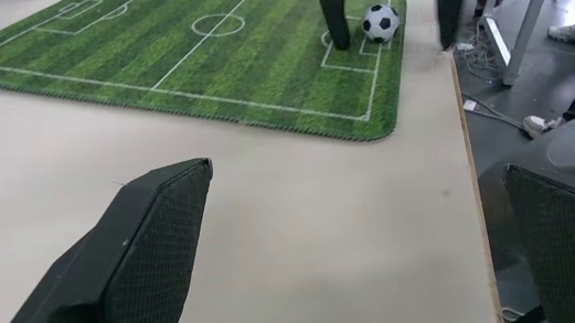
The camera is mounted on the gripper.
The real-world width of the soccer ball is close to 0.022 m.
